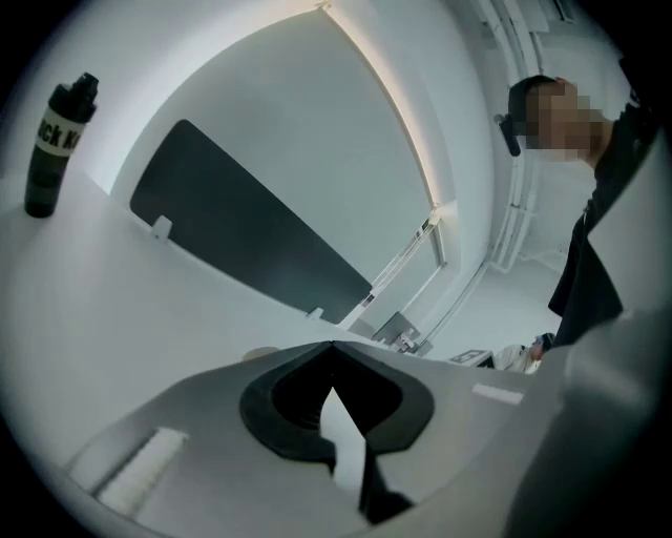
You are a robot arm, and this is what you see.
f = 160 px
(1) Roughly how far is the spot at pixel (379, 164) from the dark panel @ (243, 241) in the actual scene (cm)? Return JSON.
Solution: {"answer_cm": 65.0}
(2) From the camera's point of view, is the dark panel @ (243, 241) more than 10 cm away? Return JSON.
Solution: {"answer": true}
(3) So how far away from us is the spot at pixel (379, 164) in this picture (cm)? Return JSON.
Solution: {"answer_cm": 63.4}
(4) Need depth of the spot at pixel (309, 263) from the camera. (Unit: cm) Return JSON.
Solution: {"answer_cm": 47.4}
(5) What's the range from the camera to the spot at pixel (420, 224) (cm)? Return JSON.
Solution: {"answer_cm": 98.3}
